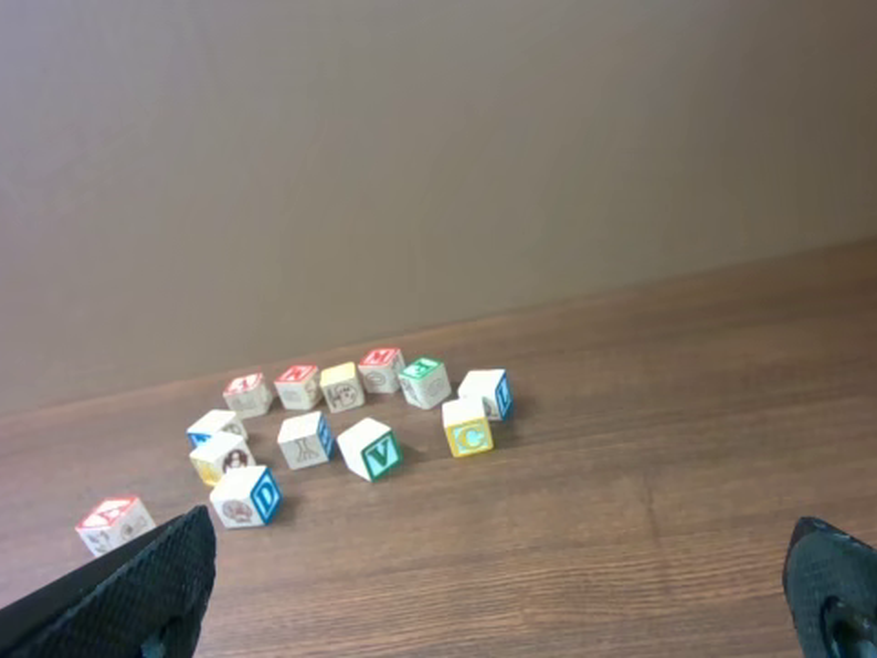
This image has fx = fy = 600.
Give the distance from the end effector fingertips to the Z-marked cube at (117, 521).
412 millimeters

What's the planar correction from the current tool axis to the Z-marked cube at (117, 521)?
262 millimeters left and 215 millimeters down

